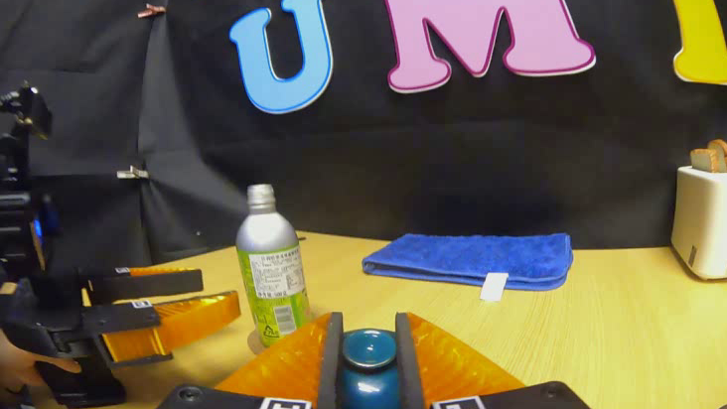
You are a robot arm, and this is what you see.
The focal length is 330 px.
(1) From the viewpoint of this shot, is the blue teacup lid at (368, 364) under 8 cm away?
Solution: No.
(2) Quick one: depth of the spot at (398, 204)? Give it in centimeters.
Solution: It's about 67.5 cm away.
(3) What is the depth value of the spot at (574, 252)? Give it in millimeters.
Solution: That's 488 mm.
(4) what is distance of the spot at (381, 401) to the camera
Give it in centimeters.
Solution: About 9.6 cm.
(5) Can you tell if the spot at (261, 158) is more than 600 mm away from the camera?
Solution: Yes.
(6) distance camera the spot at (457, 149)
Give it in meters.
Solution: It's about 0.557 m away.
